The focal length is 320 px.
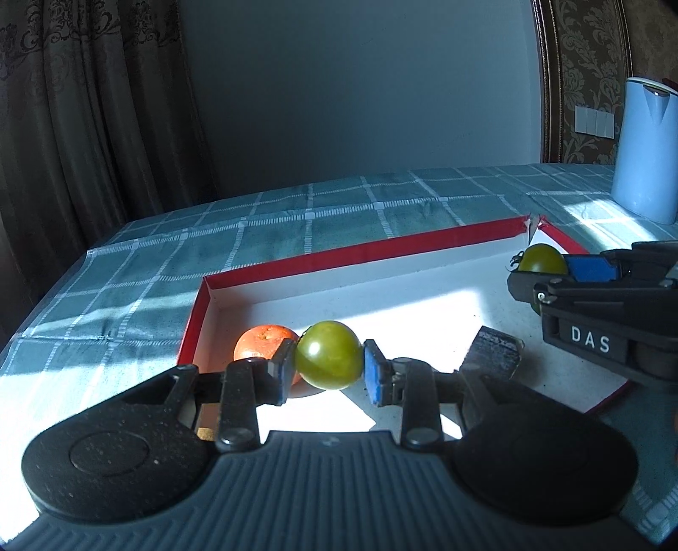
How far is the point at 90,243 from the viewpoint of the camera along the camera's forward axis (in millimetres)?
652

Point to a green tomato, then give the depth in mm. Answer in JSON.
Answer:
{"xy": [328, 355], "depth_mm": 134}

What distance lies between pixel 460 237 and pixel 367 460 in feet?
0.81

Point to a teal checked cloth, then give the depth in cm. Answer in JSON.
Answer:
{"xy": [296, 220], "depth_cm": 40.8}

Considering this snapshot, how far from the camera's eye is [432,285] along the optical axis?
9.97 inches

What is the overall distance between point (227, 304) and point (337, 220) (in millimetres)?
189

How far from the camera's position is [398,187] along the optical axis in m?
0.47

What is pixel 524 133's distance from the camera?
2.743ft

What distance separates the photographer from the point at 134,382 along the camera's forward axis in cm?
19.7

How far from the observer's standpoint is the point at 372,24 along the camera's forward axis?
0.79 meters

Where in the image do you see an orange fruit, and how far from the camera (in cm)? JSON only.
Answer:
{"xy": [261, 341], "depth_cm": 17.7}

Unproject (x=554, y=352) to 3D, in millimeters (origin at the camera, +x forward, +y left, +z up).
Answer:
(173, -155, -58)

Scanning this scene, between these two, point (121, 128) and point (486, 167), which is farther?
point (121, 128)

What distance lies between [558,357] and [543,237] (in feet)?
0.46

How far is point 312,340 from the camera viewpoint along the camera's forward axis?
139 mm

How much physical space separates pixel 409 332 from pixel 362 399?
0.06m

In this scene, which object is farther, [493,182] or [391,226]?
[493,182]

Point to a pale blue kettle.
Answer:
[646,153]

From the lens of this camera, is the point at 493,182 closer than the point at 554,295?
No

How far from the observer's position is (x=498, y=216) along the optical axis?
35.1 centimetres

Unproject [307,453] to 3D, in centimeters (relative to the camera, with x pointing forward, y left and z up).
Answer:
(5.5, 0.5, -3.7)
